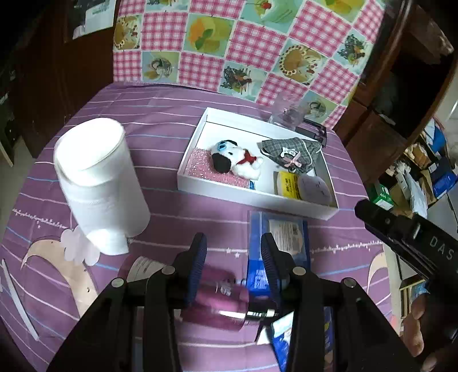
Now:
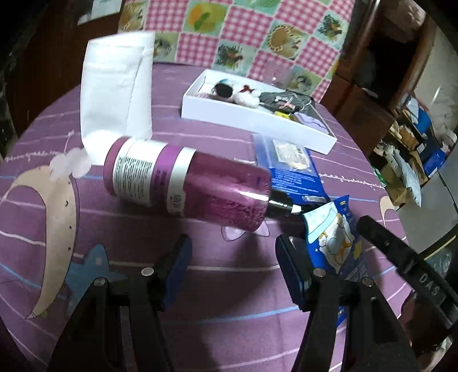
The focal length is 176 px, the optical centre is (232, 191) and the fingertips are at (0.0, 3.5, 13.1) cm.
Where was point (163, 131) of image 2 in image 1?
[160, 212]
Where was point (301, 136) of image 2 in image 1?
[300, 209]
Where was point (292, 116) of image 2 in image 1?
[296, 175]
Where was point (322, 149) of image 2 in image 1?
[321, 217]
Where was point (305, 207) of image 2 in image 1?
[278, 311]
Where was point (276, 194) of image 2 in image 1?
[253, 306]
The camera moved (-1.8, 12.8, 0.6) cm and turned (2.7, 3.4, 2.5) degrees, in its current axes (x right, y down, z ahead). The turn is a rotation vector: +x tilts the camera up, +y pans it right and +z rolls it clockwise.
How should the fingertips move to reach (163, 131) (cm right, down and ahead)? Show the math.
Match in image 1: (160, 212)
Lens distortion: too large to triangulate
Depth ≈ 22.0 cm
Right of the camera ≈ -9.7 cm
Down from the camera ≈ -8.4 cm
Offset = (right, down, depth) − fingertips = (-9.7, -8.4, 22.0) − (0.0, 3.5, 13.1) = (-9.7, -11.9, 8.9) cm
Between the fingers? no
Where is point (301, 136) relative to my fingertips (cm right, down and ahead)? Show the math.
Match in image 1: (300, 209)
Lens distortion: too large to triangulate
Depth ≈ 26.5 cm
Right of the camera ≈ 11.4 cm
Down from the camera ≈ -9.1 cm
Offset = (right, down, depth) − fingertips = (11.4, -9.1, 26.5) − (0.0, 3.5, 13.1) = (11.4, -12.6, 13.4) cm
Between the fingers? no
